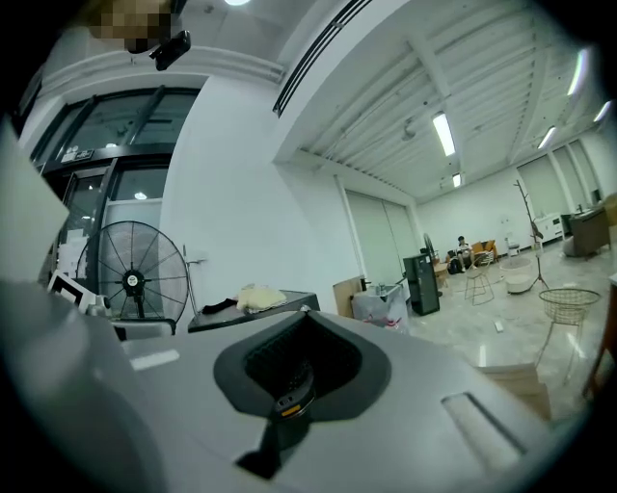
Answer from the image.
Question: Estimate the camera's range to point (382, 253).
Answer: Approx. 112.1 in

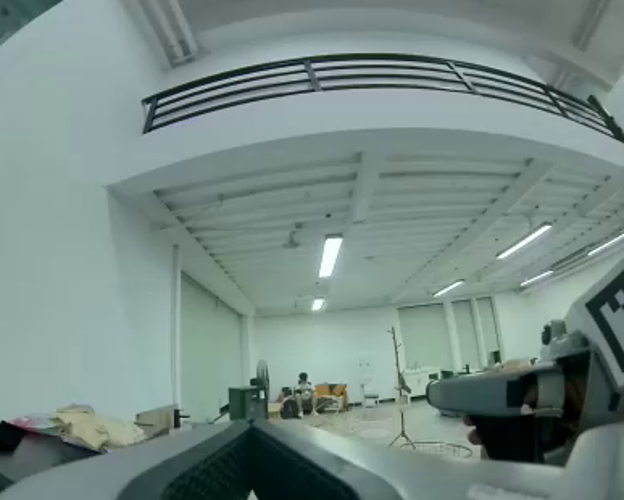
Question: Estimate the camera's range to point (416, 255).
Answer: Approx. 166.9 in

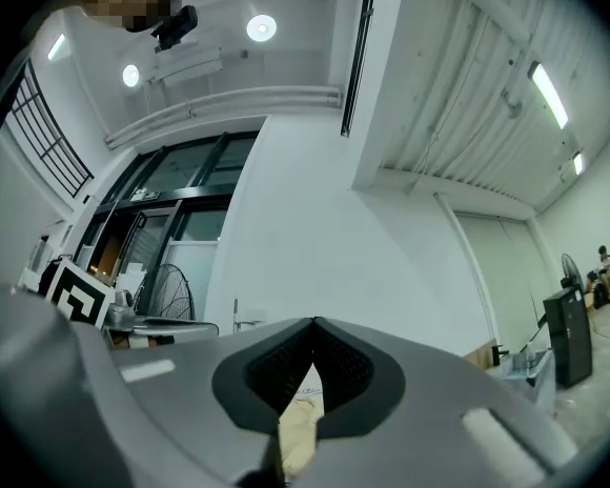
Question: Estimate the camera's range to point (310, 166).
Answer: Approx. 65.6 in

